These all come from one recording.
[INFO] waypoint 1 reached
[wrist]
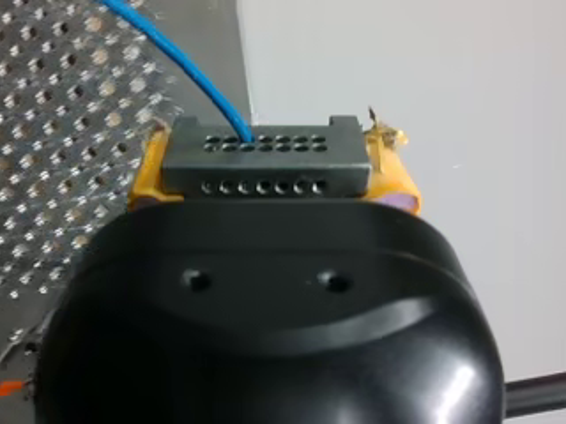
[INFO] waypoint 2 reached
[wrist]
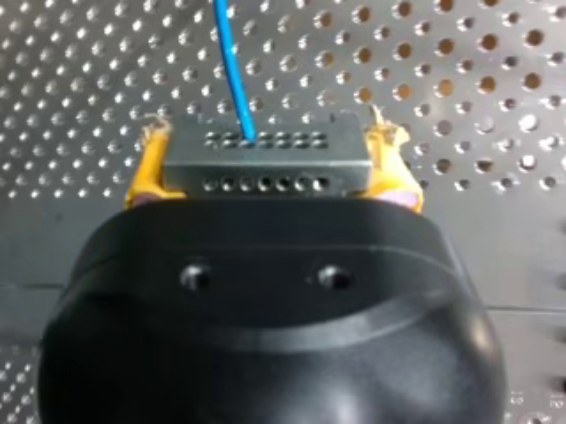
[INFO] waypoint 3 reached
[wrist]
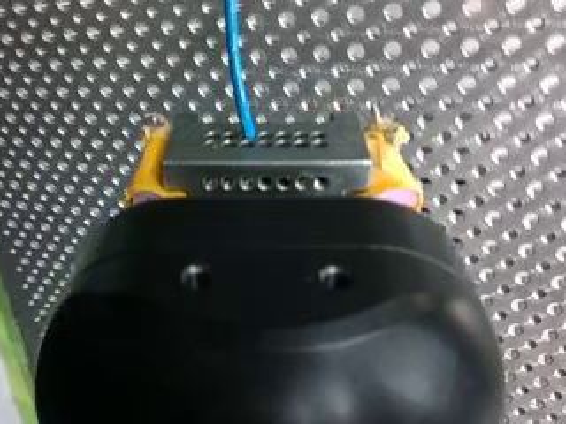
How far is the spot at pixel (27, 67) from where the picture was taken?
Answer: Depth: 39.1 cm.
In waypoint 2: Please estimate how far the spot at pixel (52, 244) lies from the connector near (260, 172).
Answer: ~30.2 cm
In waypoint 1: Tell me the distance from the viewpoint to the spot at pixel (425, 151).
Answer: Depth: 39.2 cm.
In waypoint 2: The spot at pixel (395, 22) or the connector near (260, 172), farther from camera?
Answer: The spot at pixel (395, 22) is further.
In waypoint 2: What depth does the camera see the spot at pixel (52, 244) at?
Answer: I'd say 37.2 cm.
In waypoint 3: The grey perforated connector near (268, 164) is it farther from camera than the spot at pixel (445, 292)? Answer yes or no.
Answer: yes
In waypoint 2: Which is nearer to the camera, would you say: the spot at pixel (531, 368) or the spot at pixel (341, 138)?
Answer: Pretty sure it's the spot at pixel (341, 138).
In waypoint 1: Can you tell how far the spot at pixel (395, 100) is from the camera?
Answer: Maybe 37.8 cm.
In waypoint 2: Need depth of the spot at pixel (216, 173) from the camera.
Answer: The depth is 12.0 cm.
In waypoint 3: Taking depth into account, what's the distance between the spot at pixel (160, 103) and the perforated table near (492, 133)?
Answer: About 21.4 cm, straight-line.
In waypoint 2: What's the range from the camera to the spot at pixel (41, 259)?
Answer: Around 37.8 cm.
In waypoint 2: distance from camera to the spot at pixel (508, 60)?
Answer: Somewhere near 26.9 cm.
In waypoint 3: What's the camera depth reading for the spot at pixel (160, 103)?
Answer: Its depth is about 36.6 cm.
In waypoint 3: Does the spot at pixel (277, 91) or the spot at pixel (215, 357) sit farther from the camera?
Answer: It would be the spot at pixel (277, 91).
